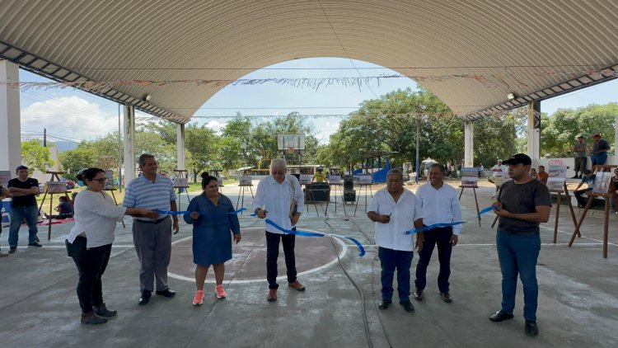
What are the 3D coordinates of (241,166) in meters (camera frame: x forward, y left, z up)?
(59.62, 11.60, 1.34)

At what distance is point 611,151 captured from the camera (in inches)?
1248

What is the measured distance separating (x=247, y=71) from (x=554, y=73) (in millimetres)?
17947

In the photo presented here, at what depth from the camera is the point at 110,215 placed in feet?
11.5

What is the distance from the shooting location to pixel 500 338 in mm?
3178

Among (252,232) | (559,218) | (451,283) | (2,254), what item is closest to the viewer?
(451,283)

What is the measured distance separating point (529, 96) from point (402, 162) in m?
21.2

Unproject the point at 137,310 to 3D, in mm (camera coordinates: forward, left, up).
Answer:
(3896, 1916, -1521)

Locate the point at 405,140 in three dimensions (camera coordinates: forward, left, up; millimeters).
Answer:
(35312, -9785, 3373)

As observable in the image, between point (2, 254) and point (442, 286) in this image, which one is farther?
point (2, 254)

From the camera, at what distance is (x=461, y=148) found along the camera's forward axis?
39.1m

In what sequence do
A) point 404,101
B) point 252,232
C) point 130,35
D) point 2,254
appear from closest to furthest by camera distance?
point 2,254 < point 252,232 < point 130,35 < point 404,101

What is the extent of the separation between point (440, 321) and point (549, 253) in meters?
4.10

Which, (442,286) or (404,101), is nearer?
(442,286)

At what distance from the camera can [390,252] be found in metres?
3.79

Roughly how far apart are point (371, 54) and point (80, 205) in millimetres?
21753

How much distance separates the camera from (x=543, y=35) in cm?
1295

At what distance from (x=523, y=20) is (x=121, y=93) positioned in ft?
56.5

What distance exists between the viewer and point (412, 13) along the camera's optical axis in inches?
590

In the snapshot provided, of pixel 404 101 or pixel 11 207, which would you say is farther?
pixel 404 101

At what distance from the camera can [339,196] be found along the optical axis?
19.4 meters

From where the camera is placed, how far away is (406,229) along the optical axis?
3.72 metres

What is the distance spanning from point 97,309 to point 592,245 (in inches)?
336
